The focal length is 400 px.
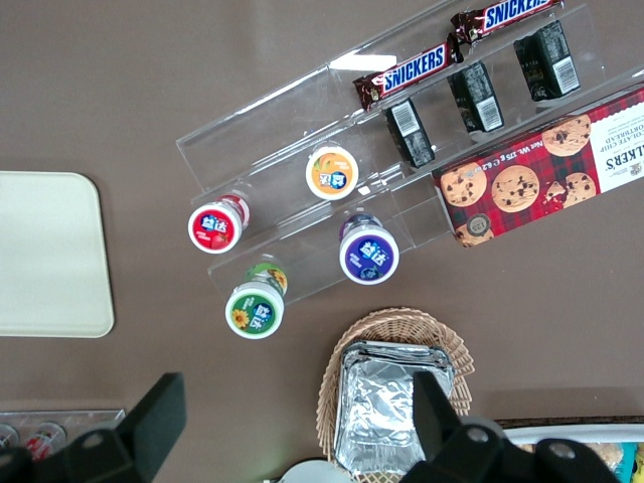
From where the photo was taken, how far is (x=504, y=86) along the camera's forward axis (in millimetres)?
531

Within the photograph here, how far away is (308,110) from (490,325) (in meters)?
0.430

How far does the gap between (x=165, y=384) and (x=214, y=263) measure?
487 mm

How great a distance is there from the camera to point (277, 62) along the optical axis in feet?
1.752

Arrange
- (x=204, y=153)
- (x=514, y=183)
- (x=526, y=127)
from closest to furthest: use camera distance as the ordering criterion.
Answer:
1. (x=514, y=183)
2. (x=526, y=127)
3. (x=204, y=153)

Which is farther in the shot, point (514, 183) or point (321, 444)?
point (321, 444)

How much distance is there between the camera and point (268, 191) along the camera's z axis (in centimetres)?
57.0

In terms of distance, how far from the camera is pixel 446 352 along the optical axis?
0.598m

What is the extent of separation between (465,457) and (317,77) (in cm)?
51.6

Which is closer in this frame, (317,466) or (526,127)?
(526,127)

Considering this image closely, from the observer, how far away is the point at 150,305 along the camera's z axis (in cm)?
61.8

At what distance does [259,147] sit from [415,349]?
1.200 ft

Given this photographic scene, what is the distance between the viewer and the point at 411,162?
1.393 feet

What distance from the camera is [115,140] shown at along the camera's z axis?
560mm

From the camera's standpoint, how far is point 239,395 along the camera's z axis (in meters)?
0.656

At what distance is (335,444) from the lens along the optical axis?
22.98 inches

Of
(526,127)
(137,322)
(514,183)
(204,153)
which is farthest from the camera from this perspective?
(137,322)

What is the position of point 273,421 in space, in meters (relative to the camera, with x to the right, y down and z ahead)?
(-0.092, 0.305, 0.668)

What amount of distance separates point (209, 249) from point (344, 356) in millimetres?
274

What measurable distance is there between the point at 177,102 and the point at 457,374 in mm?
571

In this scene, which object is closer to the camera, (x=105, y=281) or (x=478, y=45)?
(x=478, y=45)

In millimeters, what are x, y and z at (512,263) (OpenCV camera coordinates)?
(278, 37, 603)

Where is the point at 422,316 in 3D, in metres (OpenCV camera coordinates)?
(0.139, 0.116, 0.592)
